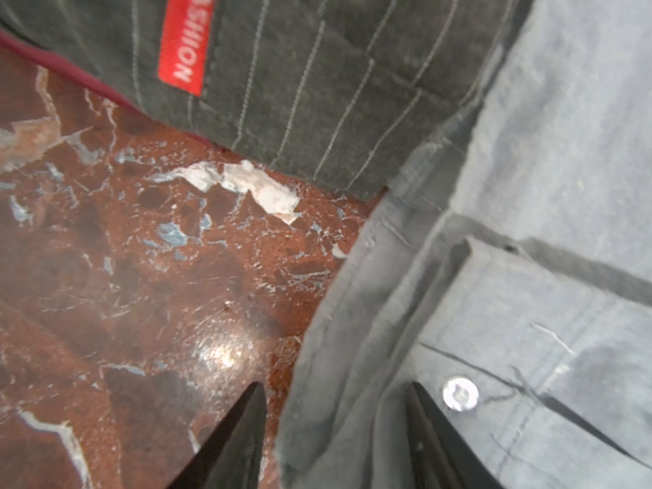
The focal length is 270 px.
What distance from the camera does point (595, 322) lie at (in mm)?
85

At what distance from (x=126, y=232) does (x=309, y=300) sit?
0.073 m

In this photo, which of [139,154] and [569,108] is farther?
[139,154]

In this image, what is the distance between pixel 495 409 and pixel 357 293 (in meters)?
0.060

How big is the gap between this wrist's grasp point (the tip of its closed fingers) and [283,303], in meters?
0.037

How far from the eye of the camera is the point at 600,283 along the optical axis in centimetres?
9.2

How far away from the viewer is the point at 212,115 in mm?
69

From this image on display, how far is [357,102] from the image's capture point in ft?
0.203

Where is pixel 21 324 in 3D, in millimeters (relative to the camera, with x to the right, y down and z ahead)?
(-114, 28, 107)

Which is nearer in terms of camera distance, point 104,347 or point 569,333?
point 569,333

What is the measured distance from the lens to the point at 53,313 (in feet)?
0.351

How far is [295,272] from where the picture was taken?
0.349 ft

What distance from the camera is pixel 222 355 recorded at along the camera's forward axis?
107 millimetres

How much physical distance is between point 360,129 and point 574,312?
8.6 centimetres

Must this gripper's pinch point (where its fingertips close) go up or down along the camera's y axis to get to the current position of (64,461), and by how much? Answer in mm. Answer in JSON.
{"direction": "down", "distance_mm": 26}

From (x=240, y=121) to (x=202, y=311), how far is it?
0.069 meters

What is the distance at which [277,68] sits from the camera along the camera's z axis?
6.1 cm

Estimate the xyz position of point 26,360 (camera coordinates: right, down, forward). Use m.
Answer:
(-0.112, 0.040, 0.107)

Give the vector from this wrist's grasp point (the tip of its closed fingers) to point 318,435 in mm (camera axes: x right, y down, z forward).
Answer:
(-6, 17, 10)

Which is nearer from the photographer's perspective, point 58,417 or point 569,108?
point 569,108

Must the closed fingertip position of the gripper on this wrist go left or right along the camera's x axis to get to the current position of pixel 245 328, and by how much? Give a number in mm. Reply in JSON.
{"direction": "left", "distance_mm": 34}

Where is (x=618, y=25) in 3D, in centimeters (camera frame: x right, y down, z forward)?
(9.3, -6.5, 8.3)

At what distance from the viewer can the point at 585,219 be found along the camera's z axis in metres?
0.090

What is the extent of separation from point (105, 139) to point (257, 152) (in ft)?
0.225

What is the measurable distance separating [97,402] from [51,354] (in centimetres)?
2.4
